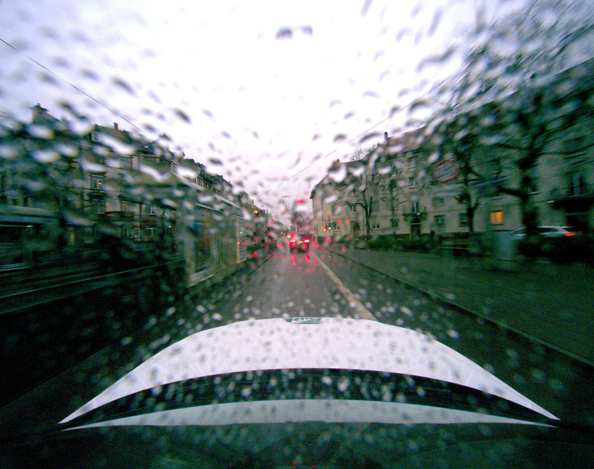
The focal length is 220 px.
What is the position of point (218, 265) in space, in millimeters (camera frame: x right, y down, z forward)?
(-2502, 977, 6761)

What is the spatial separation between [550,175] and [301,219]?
5290cm

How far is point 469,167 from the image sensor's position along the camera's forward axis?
17.8 feet

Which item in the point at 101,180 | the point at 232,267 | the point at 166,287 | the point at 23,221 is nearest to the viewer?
the point at 166,287

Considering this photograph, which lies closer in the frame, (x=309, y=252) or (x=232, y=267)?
(x=232, y=267)

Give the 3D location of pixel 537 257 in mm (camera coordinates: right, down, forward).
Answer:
(8712, 903, 8208)

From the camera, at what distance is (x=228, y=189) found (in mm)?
71854

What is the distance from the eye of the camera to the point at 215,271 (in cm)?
627

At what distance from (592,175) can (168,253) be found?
33.1 m

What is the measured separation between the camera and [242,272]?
8613 millimetres

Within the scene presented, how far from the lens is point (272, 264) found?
1166 cm

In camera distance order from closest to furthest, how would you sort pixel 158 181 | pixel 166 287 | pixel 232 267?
1. pixel 166 287
2. pixel 158 181
3. pixel 232 267

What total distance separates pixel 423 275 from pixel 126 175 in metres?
8.42

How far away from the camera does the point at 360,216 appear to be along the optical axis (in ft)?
125

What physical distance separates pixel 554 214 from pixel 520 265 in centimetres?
2292

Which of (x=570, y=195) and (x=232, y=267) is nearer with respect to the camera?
(x=232, y=267)

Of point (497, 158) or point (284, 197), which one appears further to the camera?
point (284, 197)

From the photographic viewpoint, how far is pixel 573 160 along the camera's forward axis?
2093 cm

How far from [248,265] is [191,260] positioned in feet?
19.2

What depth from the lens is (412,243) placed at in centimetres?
1495

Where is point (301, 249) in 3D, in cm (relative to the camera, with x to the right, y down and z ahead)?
(5, 153, 2055)

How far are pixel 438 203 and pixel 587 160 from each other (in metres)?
14.2

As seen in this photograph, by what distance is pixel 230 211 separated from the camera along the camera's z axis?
26.5 feet
